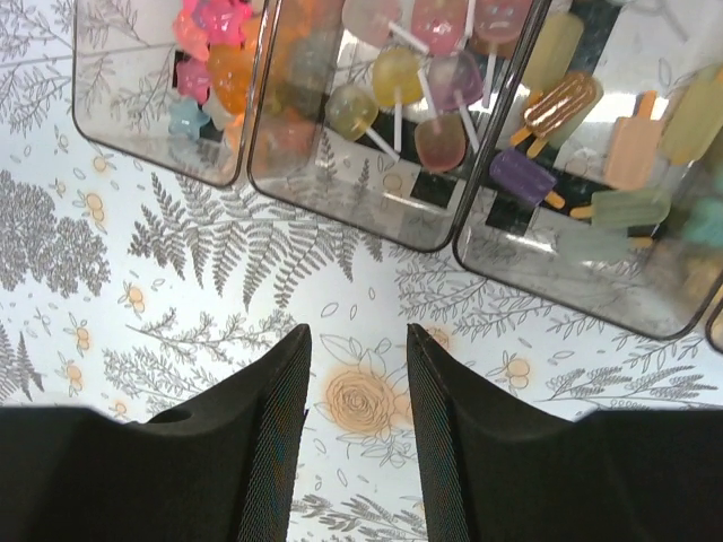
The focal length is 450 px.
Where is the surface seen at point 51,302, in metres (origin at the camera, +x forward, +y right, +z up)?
(0.298, -0.211, -0.018)

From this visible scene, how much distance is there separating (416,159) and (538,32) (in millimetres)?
68

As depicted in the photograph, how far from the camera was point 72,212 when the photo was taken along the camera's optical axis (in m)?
0.27

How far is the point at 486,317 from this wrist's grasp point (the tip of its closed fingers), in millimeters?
90

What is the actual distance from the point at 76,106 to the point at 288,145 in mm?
138

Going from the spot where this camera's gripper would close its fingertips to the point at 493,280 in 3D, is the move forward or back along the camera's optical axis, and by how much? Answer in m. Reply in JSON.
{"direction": "forward", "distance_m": 0.060}

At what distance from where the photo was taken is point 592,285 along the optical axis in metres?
0.20

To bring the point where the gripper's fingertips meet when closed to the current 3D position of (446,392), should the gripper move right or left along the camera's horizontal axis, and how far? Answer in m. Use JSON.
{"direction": "right", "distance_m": 0.018}

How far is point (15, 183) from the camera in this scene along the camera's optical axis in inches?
10.82

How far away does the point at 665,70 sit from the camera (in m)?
0.17

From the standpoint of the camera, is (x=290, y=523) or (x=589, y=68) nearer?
(x=589, y=68)

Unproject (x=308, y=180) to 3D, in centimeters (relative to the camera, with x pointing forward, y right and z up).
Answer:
(21.2, -2.5, 4.6)

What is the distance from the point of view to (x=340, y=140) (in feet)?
0.68

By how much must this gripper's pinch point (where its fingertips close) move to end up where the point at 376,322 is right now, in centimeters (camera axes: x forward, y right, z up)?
(8.3, 0.9, -0.5)

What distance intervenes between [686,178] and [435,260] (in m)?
0.10

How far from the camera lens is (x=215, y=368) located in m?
0.27

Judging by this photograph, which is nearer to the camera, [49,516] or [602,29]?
[49,516]

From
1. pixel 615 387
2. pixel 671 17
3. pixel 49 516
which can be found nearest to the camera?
pixel 49 516

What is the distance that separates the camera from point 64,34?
0.23m

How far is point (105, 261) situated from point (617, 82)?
0.28 meters

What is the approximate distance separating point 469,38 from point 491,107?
2.9 centimetres

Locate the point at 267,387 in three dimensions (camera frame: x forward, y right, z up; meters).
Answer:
(0.090, -0.019, -0.023)

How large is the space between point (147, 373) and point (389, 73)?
23.9 cm

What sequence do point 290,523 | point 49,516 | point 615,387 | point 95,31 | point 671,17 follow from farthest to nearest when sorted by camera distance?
point 290,523
point 95,31
point 615,387
point 671,17
point 49,516

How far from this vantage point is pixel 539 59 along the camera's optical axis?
6.81 inches

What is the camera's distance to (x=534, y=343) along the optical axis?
0.21 m
